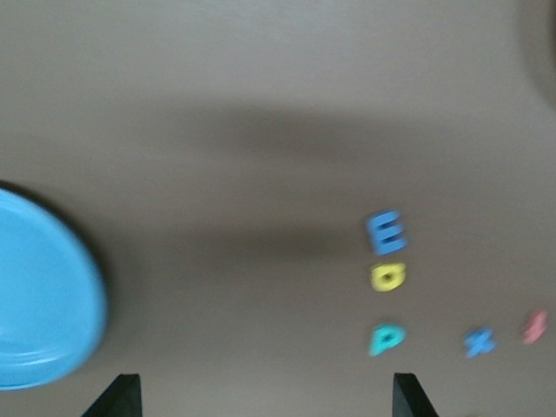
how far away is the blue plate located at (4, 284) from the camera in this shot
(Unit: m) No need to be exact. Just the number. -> 0.38
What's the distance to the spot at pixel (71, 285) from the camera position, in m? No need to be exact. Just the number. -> 0.38
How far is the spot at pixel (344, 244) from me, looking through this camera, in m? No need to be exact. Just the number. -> 0.37
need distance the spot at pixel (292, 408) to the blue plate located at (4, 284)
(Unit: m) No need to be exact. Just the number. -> 0.30
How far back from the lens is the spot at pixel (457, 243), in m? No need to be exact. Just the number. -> 0.37
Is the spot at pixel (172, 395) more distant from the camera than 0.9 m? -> No
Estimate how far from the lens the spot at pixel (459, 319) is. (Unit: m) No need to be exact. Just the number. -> 0.40
